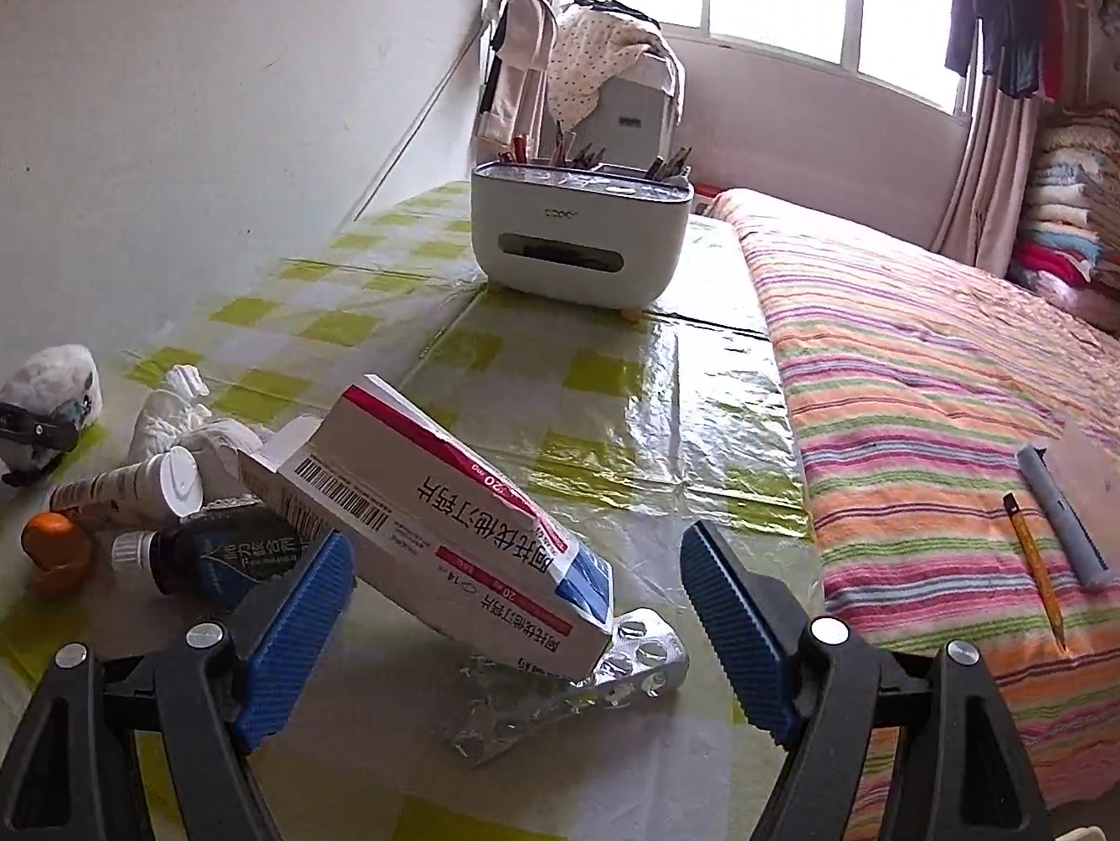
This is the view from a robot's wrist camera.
Input: Looking at the medicine box, how wide is it in inches?
Output: 2.3
Input: depth of the blister pack
(Unit: inches)
Output: 6.3
Input: Find the distance between the blister pack at (x=576, y=696) and the medicine box at (x=450, y=520). (Unit: inches)
Output: 3.1
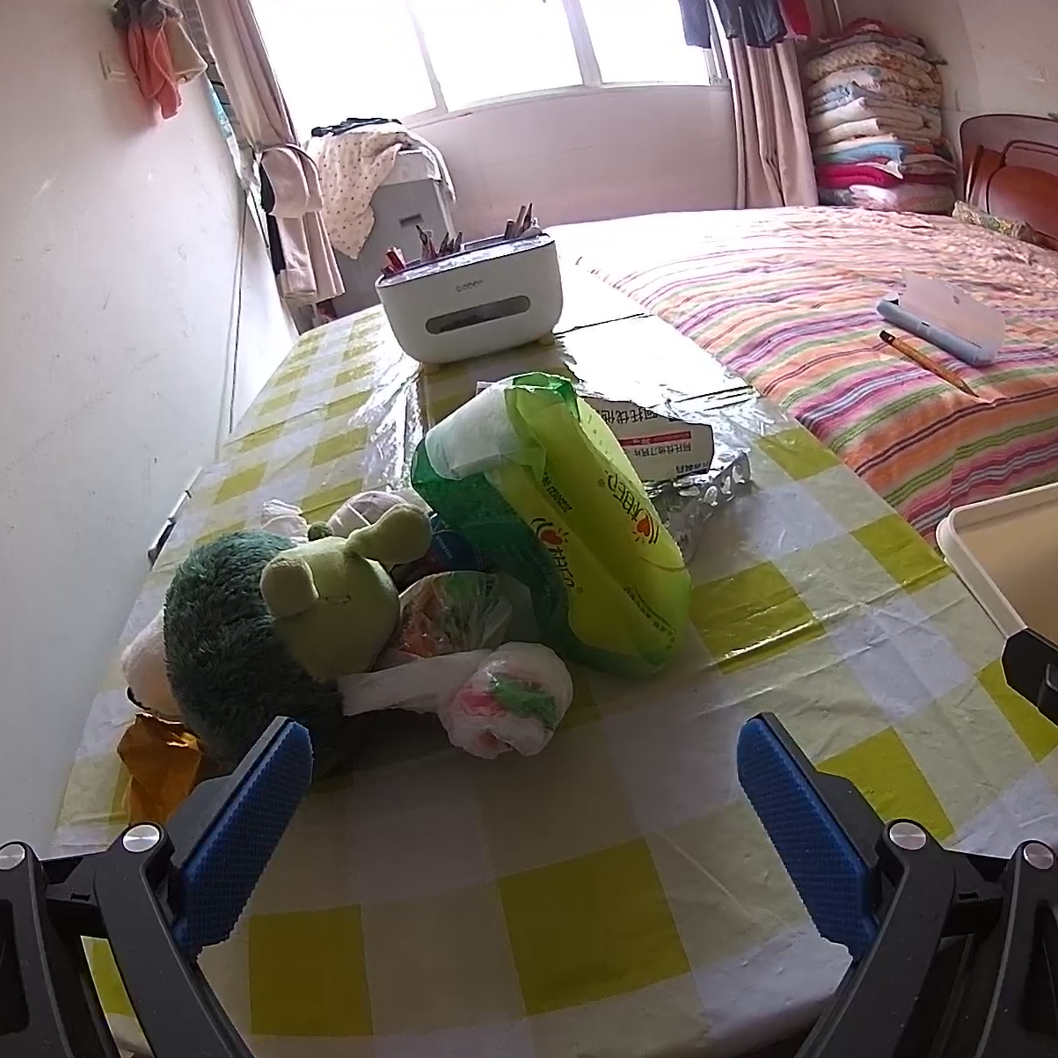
Input: depth of the yellow-check plastic cloth
(Unit: inches)
Output: 6.6
Input: Find the distance between the torn paper box at (x=652, y=436) and the green tissue pack at (x=581, y=537). (Unit: inches)
Output: 4.4
